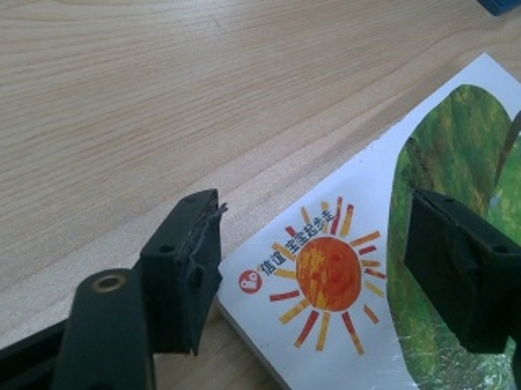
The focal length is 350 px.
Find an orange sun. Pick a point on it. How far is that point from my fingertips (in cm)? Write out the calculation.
Where the fingertips would meet: pixel (309, 215), depth ≈ 11.2 cm
Orange sun: pixel (331, 272), depth ≈ 10.3 cm
Forward = object depth − fingertip depth = 10.3 − 11.2 = -0.9 cm
Right of the fingertips ≈ 0.6 cm
Down from the fingertips ≈ 1.6 cm
Total distance = √(forward² + right² + down²) = √((-0.9)² + 0.6² + 1.6²) = 1.9 cm
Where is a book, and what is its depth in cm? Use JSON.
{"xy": [326, 304], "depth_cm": 9.8}
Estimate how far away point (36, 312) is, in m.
0.103
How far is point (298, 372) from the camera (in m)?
0.090
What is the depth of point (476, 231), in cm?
7.5
